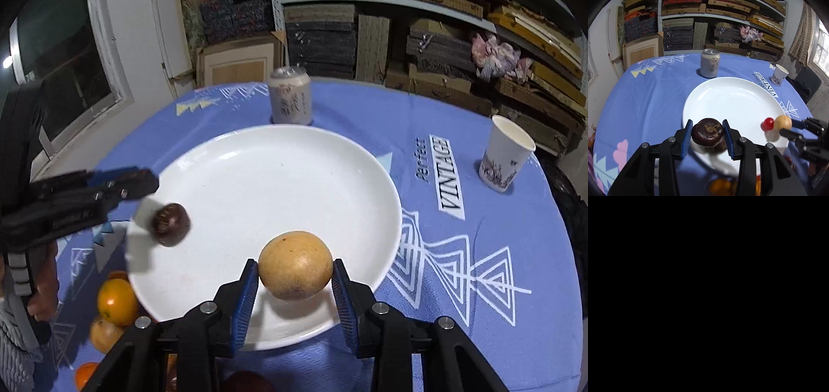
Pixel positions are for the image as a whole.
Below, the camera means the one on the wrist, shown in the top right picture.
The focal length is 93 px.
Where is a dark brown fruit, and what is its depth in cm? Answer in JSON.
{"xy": [707, 131], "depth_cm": 10.4}
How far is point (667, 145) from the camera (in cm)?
6.8
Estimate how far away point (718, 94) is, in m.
0.251
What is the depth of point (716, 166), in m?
0.108
